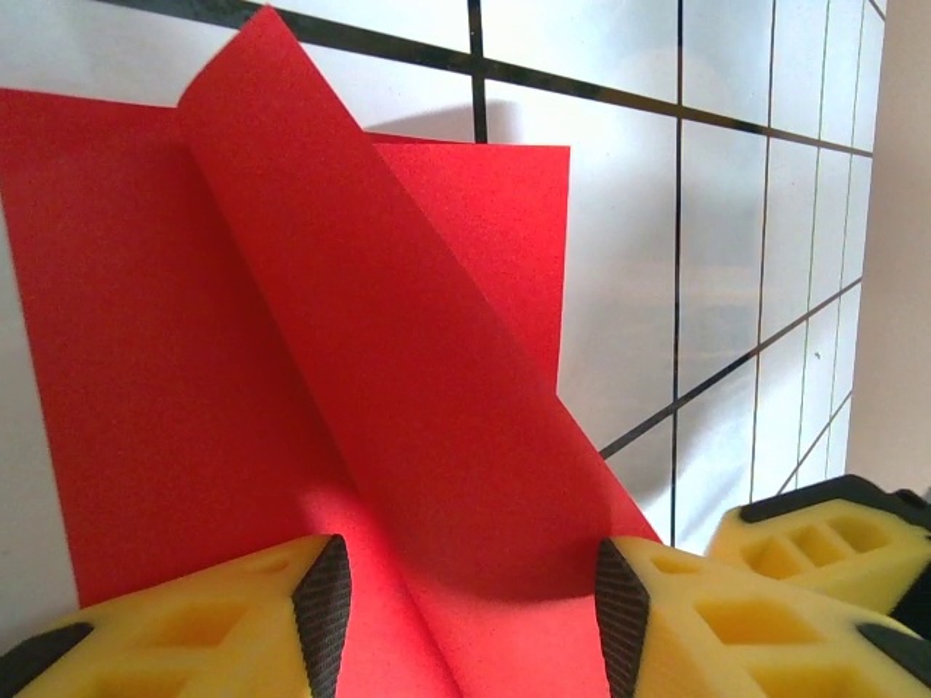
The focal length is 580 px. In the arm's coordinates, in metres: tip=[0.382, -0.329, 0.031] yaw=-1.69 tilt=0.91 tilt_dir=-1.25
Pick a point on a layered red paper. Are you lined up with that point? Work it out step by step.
Layered red paper: at (293, 313)
Where the gripper would land if lowered vertically: (471, 561)
Gap right in the image ≈ -0.021 m
Gap up in the image ≈ 0.041 m
Image right, in the arm's axes = (cos(yaw), sin(yaw)) = (cos(-1.69), sin(-1.69)) = (-0.119, -0.993)
Image up, in the arm's axes = (-sin(yaw), cos(yaw)) = (0.993, -0.119)
Move = gap right × image right + gap up × image up = -0.021 × (-0.119, -0.993) + 0.041 × (0.993, -0.119) = (0.043, 0.016) m
Target = tip + move = (0.382, -0.329) + (0.043, 0.016) = (0.425, -0.313) m
Length of the move = √(0.043² + 0.016²) = 0.046 m
Lined up (within 0.02 m)? 0.046 ≥ 0.02, so no
